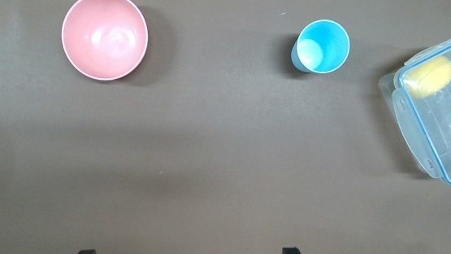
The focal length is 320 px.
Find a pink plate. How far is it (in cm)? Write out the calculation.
Pixel: (104, 28)
Edges: (62, 36), (147, 36)
Size in pixels = 147 − 62 = 85 px
True size ≈ 13.6 cm
Distance from the camera = focal length × true size ÷ size in pixels = 320 × 13.6 ÷ 85 = 51.2 cm
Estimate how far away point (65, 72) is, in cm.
55.1
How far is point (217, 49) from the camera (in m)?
0.542
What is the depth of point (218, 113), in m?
0.552
